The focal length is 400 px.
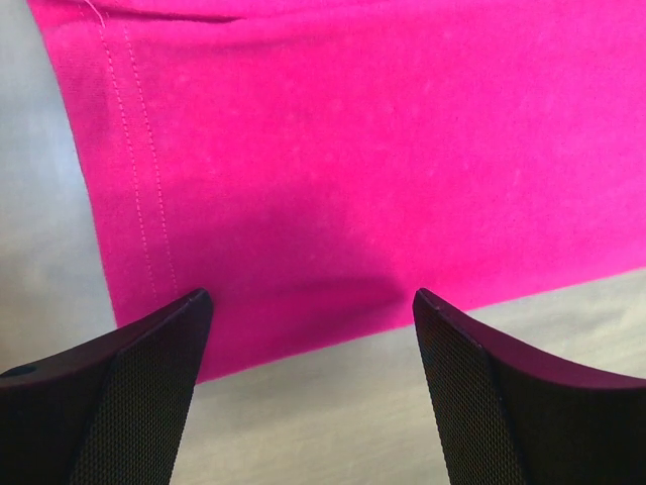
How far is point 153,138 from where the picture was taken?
0.129 m

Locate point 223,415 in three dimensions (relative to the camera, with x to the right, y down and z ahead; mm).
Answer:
(-44, 73, 170)

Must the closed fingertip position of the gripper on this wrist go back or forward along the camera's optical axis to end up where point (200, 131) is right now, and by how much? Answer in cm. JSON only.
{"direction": "back", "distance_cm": 1.8}

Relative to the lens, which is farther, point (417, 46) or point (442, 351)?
point (417, 46)

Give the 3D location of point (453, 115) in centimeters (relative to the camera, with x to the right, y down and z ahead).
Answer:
(4.8, -4.9, 14.7)

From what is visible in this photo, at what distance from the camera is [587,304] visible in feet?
0.623

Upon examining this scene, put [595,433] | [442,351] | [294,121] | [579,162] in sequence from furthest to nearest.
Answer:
[579,162] → [294,121] → [442,351] → [595,433]

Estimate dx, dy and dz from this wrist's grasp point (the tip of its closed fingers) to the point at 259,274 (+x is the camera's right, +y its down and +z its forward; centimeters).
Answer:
(-1.8, -0.9, 0.0)

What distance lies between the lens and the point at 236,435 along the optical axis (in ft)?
0.572

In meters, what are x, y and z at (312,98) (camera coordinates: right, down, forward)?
(-0.004, -0.050, 0.134)

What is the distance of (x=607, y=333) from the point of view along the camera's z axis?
0.649 feet

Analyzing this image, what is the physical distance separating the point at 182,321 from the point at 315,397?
80 mm

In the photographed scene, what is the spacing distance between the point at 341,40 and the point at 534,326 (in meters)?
0.153

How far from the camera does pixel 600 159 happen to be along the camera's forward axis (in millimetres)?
164

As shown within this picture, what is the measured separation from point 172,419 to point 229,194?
7.4cm

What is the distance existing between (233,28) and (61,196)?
3.17 inches

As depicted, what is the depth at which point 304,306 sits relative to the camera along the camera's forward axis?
15.8 cm

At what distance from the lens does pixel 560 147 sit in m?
0.159

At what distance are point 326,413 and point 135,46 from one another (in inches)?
6.33

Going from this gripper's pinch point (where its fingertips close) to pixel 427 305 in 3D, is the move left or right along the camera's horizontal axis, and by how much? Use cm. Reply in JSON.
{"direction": "right", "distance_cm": 4.0}

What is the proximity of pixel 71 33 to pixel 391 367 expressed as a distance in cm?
17.0

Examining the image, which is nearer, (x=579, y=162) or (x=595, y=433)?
(x=595, y=433)

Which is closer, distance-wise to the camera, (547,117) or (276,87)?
(276,87)

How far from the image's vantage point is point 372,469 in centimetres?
19.6

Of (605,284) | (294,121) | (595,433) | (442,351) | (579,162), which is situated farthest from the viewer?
(605,284)

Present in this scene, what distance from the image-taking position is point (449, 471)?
110 mm

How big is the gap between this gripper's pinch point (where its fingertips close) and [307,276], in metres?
0.009
